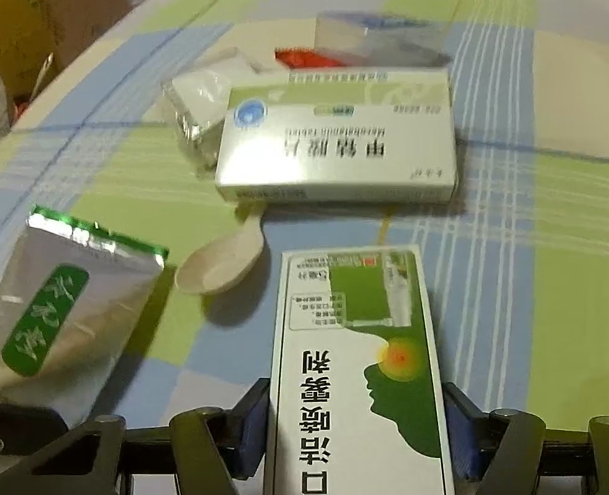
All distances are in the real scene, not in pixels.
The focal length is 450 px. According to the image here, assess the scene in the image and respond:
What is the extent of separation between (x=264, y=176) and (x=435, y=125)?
88mm

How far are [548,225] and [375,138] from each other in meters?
0.096

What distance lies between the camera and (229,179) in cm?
22.9

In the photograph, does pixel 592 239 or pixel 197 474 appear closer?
pixel 197 474

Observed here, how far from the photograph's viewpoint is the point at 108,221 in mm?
274

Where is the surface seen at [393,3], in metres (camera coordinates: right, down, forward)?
(0.080, -0.240, 0.401)

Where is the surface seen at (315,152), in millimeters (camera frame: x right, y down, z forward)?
(5, -46, 222)

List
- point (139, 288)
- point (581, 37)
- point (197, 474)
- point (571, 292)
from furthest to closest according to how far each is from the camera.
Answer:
point (581, 37), point (139, 288), point (571, 292), point (197, 474)

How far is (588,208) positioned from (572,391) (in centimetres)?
10.4

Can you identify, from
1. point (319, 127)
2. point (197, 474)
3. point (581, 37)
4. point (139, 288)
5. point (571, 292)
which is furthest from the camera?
point (581, 37)

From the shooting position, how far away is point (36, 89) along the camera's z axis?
3.152 ft

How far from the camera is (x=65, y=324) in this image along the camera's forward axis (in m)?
0.179

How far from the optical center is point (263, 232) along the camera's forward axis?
0.239 metres

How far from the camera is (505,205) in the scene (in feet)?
0.720

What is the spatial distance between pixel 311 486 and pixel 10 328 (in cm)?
14.2

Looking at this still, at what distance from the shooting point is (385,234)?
0.729ft

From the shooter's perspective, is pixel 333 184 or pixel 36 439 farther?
pixel 333 184

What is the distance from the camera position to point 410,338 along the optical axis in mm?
133

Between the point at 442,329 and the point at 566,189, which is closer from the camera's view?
the point at 442,329

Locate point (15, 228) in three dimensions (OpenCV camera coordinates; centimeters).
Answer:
(-21.6, -1.8, 29.6)

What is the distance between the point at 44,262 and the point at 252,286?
0.100 metres

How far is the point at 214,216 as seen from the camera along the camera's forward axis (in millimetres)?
256

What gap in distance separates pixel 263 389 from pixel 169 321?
0.330 ft
